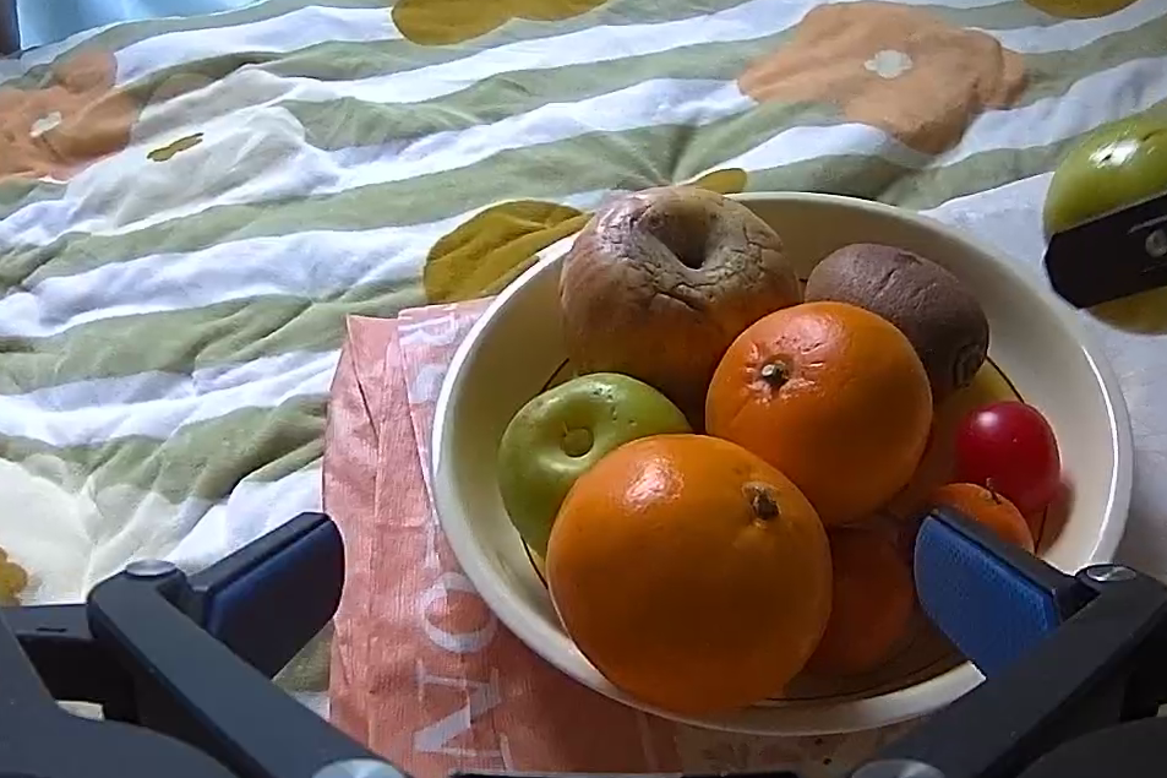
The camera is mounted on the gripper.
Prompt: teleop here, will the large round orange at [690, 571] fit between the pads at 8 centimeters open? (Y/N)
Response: Y

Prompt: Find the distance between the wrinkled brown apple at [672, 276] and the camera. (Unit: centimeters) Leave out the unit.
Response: 24.8

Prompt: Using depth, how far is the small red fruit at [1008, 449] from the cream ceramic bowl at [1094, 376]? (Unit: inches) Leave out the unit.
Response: 1.6

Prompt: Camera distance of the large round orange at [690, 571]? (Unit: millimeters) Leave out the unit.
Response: 167

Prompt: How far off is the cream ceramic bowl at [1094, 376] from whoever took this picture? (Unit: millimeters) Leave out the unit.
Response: 247

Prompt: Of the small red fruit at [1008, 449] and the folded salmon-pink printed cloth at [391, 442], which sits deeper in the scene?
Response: folded salmon-pink printed cloth

